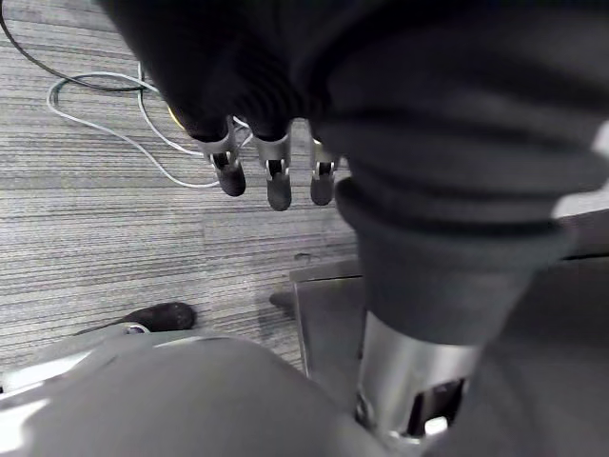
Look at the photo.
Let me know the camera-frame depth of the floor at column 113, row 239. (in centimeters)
Roughly 55.0 cm from the viewpoint.
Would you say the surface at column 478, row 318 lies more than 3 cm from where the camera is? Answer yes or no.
Yes
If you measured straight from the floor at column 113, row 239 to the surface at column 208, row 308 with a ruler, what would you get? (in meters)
Around 0.223 m, point to point.
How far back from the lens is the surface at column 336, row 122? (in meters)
It's about 0.060 m away.
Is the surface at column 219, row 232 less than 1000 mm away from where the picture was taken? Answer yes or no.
Yes
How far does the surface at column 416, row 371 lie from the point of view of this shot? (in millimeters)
I'd estimate 70 mm.
